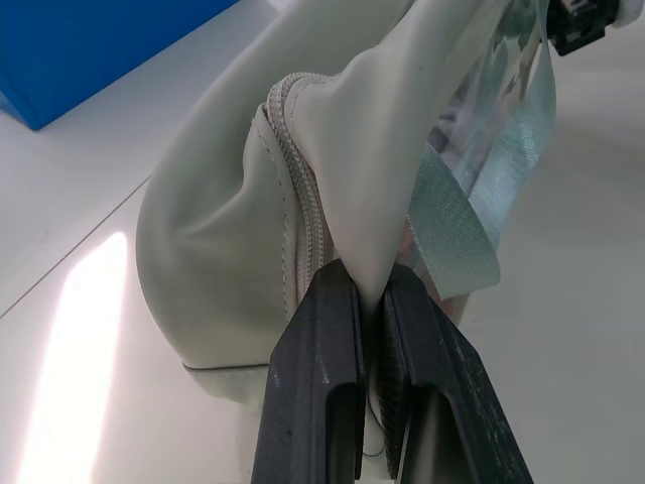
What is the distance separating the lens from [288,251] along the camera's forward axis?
10.2 cm

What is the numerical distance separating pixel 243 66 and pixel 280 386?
0.094 metres

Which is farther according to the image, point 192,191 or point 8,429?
point 8,429

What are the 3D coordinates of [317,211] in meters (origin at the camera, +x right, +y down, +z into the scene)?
(-0.002, -0.008, 0.094)

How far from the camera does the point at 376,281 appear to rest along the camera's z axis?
7.8 centimetres

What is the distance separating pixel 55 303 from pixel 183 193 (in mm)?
198

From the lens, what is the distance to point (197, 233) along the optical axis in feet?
0.343

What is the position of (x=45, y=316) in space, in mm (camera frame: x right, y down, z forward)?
(-171, 44, 242)

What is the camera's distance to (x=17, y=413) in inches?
8.26

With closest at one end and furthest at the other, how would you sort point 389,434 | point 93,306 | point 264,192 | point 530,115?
point 389,434 → point 264,192 → point 530,115 → point 93,306

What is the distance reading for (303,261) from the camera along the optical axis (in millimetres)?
101

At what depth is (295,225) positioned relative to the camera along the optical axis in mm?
99

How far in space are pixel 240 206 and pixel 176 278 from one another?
0.027 meters

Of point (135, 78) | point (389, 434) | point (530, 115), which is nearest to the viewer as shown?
point (389, 434)

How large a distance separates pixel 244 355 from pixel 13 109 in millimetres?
361

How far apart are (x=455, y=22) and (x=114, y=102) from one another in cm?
37.4

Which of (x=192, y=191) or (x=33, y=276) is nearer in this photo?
(x=192, y=191)

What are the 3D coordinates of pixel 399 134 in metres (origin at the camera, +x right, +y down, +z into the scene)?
(0.015, -0.022, 0.078)

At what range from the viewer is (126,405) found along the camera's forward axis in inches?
8.15

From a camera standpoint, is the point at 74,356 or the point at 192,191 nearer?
the point at 192,191

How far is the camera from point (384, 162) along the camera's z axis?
0.078 metres

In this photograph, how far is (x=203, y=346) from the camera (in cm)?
11.8

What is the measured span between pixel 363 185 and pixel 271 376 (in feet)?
0.131
